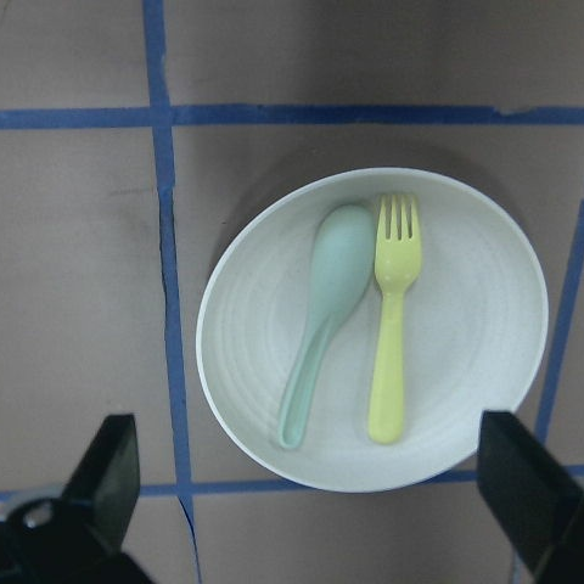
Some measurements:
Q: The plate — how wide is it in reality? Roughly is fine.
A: around 19 cm
